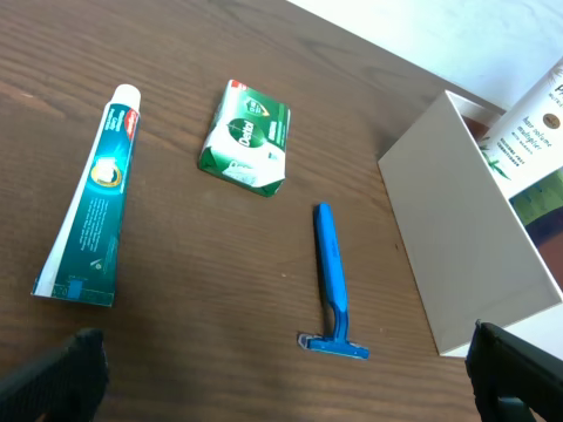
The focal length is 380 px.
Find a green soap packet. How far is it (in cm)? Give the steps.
Location: (244, 150)
Edges: (213, 123), (285, 153)
Size in pixels = sqrt((285 - 213)^2 + (153 - 123)^2) = 78 px
Real size ≈ 5.5 cm
Depth = focal length * real size / size in pixels = 380 * 5.5 / 78 = 26.8 cm
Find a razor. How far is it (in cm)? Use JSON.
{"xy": [332, 345], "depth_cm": 21.7}
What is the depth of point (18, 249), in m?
0.181
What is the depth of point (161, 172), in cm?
24.8
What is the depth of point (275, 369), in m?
0.205
